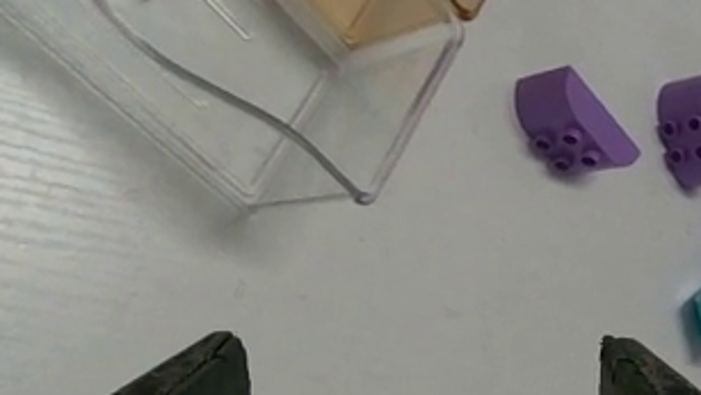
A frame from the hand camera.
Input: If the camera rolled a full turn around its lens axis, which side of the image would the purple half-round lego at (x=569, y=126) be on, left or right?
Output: Right.
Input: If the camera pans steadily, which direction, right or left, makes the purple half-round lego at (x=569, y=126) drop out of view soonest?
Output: Left.
